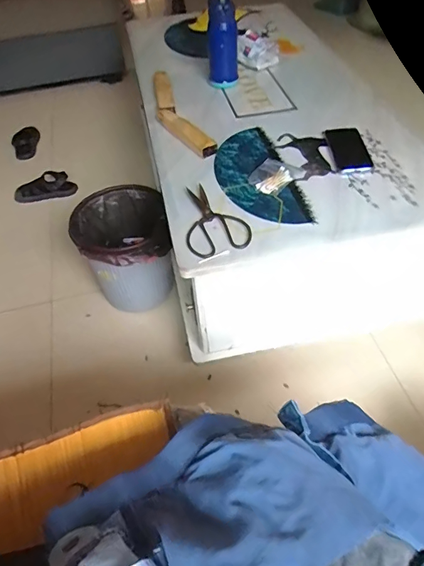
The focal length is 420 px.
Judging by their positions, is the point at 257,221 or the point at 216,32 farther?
the point at 216,32

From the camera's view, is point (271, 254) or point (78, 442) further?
point (271, 254)

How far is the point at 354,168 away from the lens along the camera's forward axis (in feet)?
2.923

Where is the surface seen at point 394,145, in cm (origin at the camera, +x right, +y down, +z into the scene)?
(41.4, -31.2, 95.6)

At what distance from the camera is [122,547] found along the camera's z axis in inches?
11.78

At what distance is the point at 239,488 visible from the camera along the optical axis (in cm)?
33.8

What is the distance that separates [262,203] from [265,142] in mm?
227

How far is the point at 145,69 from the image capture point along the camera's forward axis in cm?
121.2

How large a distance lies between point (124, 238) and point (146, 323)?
0.860 ft

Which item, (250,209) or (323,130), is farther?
(323,130)

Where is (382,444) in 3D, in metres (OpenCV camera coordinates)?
(0.210, 0.199, 0.519)

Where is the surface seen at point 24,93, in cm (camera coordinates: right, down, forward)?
(-89.8, -91.0, 202.1)

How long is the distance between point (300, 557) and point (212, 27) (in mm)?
1163

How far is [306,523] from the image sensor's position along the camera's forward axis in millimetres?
313

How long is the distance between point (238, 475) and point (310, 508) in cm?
6.0

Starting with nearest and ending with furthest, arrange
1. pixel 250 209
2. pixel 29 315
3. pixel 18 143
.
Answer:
1. pixel 250 209
2. pixel 29 315
3. pixel 18 143

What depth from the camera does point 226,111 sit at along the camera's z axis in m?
1.116

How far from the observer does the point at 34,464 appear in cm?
50.4

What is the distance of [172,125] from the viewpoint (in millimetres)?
1009

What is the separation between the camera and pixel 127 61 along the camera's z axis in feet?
6.715

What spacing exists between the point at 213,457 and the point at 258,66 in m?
1.168

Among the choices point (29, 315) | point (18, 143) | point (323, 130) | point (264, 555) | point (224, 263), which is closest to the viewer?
point (264, 555)

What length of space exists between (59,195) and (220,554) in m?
1.521
